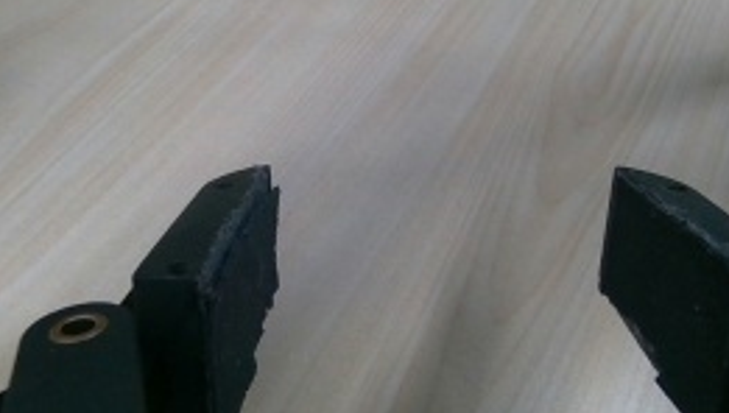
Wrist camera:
> how far behind pixel (294, 299), depth-wise, is pixel (529, 107)? Tell me briefly.
Roughly 0.04 m.
> What's the depth of pixel (266, 154) in this frame? Tell me briefly.
0.20 m or so.
> Need the closer of pixel (465, 157) and pixel (649, 40) to the camera. Tell me briefly.
Pixel (465, 157), I think.
> what's the real distance pixel (266, 154) to pixel (54, 216)
Tell me briefly.
About 0.06 m.
